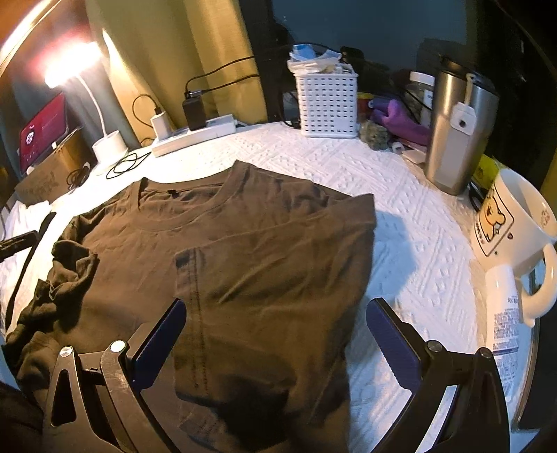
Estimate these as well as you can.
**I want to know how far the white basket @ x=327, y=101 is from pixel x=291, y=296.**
About 292 mm, straight-line.

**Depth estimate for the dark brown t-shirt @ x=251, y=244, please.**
Looks like 185 mm.

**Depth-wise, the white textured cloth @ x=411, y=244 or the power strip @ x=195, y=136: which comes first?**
The white textured cloth is nearer.

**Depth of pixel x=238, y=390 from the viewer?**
Roughly 103 mm from the viewpoint.

